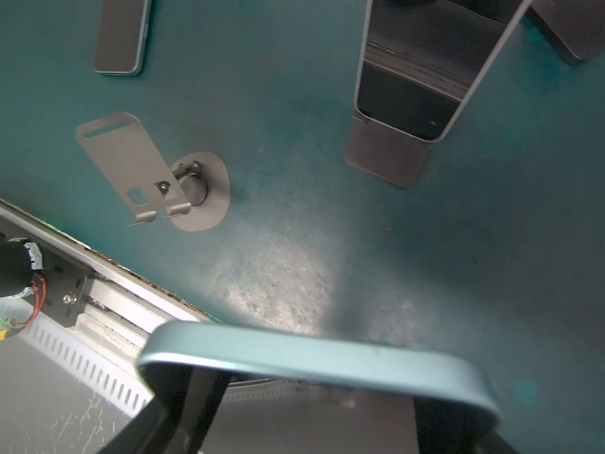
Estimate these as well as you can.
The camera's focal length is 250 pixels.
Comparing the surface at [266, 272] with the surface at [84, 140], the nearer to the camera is the surface at [84, 140].
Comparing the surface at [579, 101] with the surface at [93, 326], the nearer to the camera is the surface at [579, 101].
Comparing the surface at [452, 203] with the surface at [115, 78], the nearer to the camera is the surface at [452, 203].
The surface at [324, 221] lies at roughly 25.2 centimeters from the camera.
